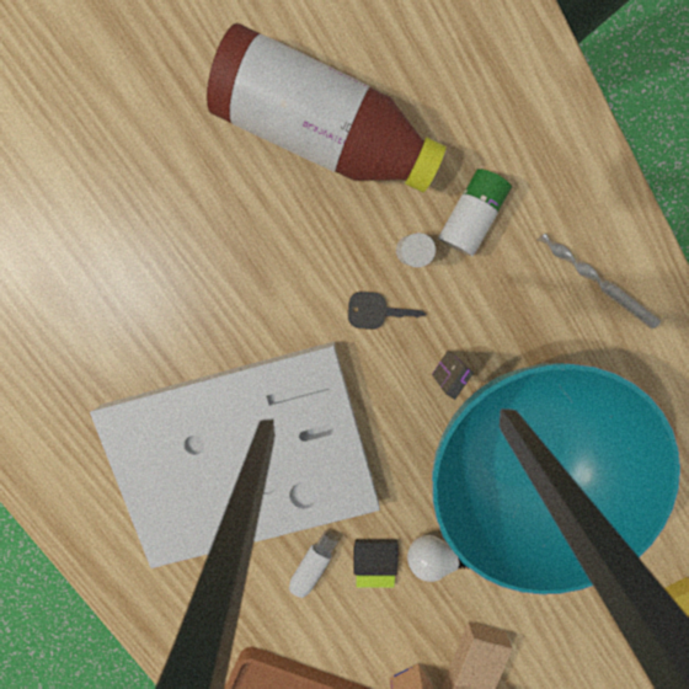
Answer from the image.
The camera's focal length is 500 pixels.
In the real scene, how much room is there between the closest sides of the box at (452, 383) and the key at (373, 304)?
about 1.2 inches
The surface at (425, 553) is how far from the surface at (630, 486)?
about 5.9 inches
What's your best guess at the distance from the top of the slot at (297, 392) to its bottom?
about 0.2 inches
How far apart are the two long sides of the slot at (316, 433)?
about 0.3 inches
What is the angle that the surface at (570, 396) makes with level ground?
about 43°
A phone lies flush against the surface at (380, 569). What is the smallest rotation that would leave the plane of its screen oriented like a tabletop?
about 3°
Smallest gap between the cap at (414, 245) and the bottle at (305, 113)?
about 1.0 inches
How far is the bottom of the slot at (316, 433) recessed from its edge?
about 0.5 inches
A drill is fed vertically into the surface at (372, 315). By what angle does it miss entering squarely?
about 0°
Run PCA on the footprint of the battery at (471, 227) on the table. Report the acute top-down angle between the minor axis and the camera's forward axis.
about 62°
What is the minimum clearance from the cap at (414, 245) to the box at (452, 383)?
about 2.6 inches
